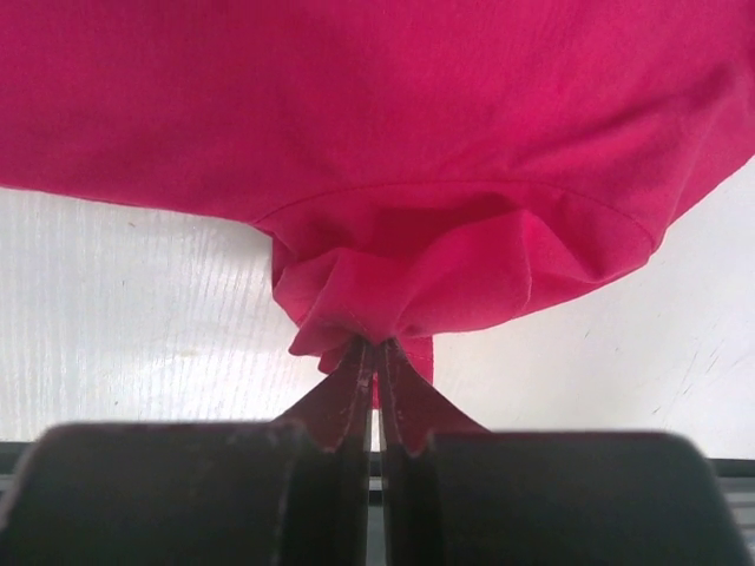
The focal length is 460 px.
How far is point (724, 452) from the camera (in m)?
0.351
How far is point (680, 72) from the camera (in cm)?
18.6
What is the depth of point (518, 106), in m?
0.176
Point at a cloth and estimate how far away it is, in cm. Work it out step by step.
Pixel: (452, 165)
Endpoints: (25, 188), (713, 188)
Apparent size = 713 − 25 = 688 px
Physical size ≈ 27.4 cm
Distance from the camera = focal length × physical size ÷ apparent size = 460 × 27.4 ÷ 688 = 18.3 cm
